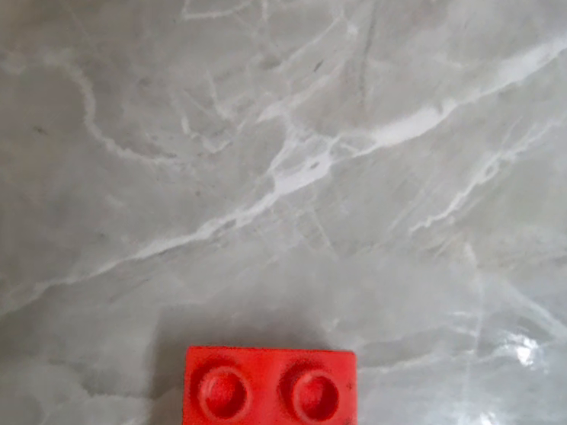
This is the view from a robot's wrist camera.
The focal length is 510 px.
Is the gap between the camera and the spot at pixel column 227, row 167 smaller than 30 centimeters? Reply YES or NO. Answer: YES
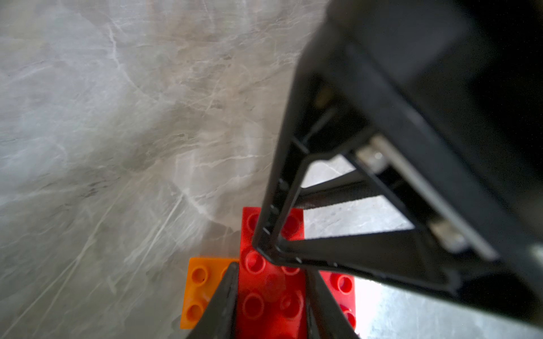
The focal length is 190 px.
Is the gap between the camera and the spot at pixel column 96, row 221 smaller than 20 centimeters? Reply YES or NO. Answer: YES
